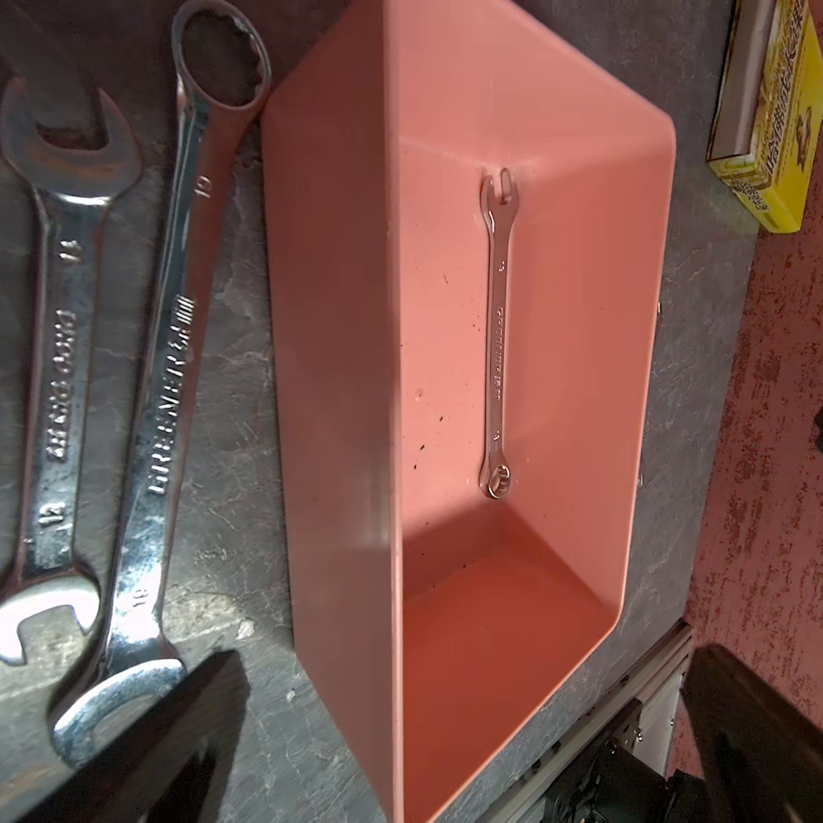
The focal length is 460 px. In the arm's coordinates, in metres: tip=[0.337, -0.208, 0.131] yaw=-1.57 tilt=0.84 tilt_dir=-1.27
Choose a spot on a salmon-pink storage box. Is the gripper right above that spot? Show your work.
Salmon-pink storage box: pixel (460, 592)
Spot straight below the gripper: (233, 493)
Error right in the image: about 0.109 m
Error up in the image: about -0.089 m
Image right, in the arm's axes = (cos(yaw), sin(yaw)) = (cos(-1.57), sin(-1.57)) = (0.001, -1.000)
Image up, in the arm's axes = (-sin(yaw), cos(yaw)) = (1.000, 0.001)
Move = error right * image right + error up * image up = 0.109 * (0.001, -1.000) + (-0.089) * (1.000, 0.001) = (-0.089, -0.109) m
Target = tip + move = (0.337, -0.208) + (-0.089, -0.109) = (0.248, -0.317) m
Distance to move = sqrt((-0.089)^2 + (-0.109)^2) = 0.141 m
Lined up (within 0.02 m)? 0.141 >= 0.02, so no
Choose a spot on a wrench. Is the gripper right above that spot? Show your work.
Wrench: pixel (76, 181)
Spot straight below the gripper: (233, 493)
Error right in the image: about -0.032 m
Error up in the image: about 0.097 m
Image right, in the arm's axes = (cos(yaw), sin(yaw)) = (cos(-1.57), sin(-1.57)) = (0.001, -1.000)
Image up, in the arm's axes = (-sin(yaw), cos(yaw)) = (1.000, 0.001)
Move = error right * image right + error up * image up = -0.032 * (0.001, -1.000) + 0.097 * (1.000, 0.001) = (0.097, 0.032) m
Target = tip + move = (0.337, -0.208) + (0.097, 0.032) = (0.434, -0.176) m
Distance to move = sqrt(0.097^2 + 0.032^2) = 0.102 m
Lined up (within 0.02 m)? 0.102 >= 0.02, so no
